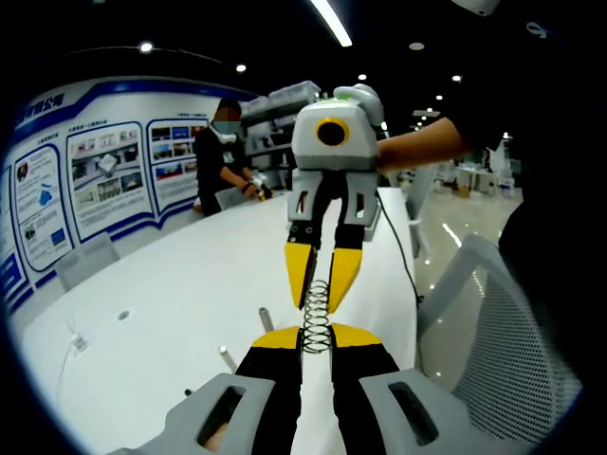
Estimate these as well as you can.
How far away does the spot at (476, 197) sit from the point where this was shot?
approximately 3586 mm
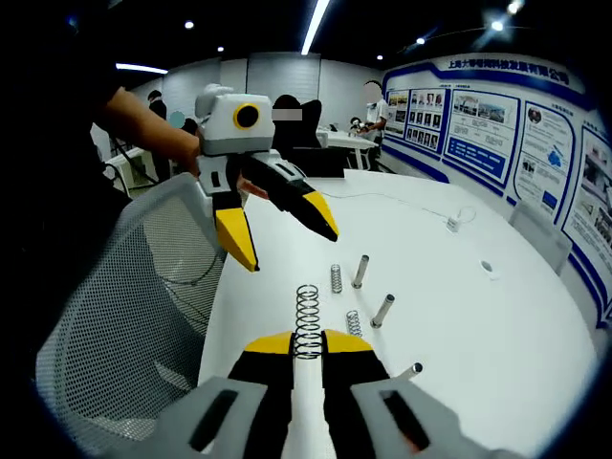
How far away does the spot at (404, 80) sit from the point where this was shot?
approximately 2763 mm
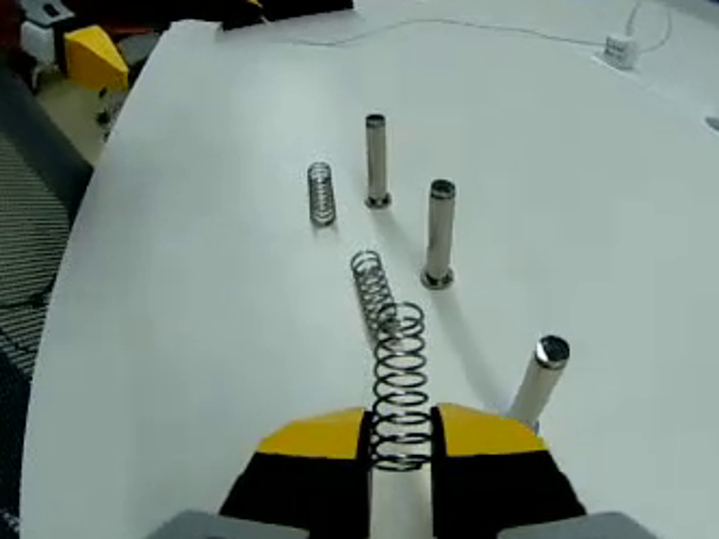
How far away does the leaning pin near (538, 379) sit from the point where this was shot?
approximately 138 mm
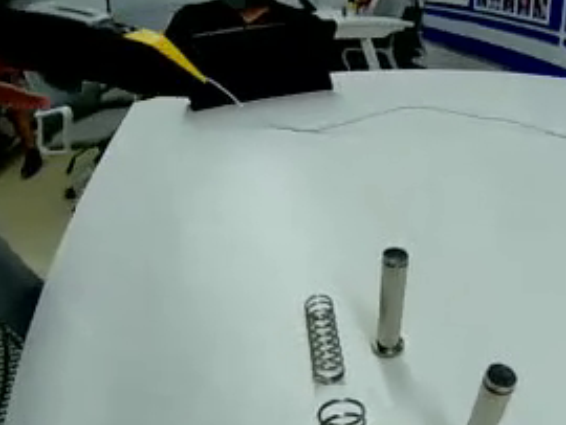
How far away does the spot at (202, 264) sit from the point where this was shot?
approximately 299 mm
